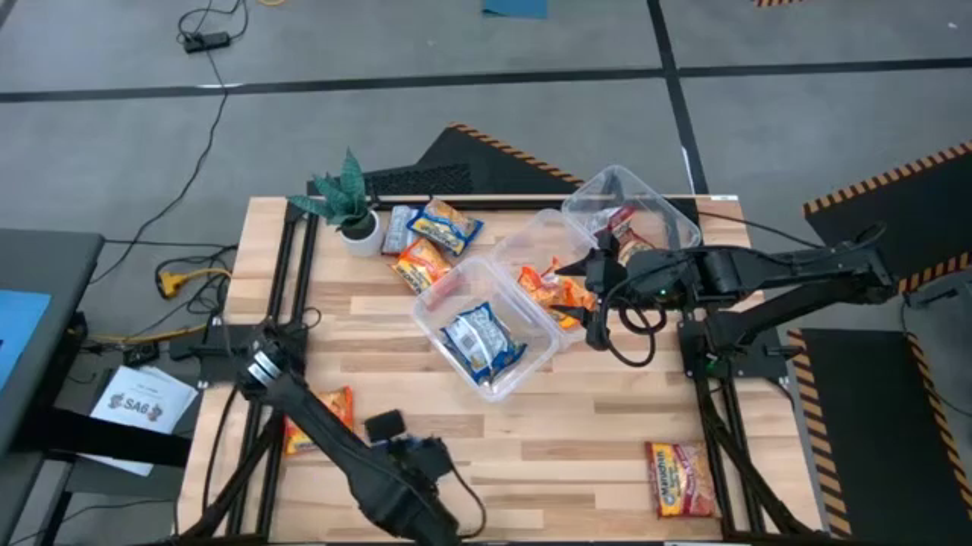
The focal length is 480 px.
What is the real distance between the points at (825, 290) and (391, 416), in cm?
71.1
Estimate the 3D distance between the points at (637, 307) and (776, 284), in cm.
18.9
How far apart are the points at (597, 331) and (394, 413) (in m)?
0.344
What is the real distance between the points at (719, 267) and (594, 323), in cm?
18.4
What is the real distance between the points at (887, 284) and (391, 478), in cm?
73.7
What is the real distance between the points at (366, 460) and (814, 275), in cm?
63.6
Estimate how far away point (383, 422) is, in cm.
76.3
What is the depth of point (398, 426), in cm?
76.3
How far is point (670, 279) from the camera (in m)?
0.606
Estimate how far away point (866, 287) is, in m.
0.679
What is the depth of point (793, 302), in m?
0.800
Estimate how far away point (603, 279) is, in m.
0.669
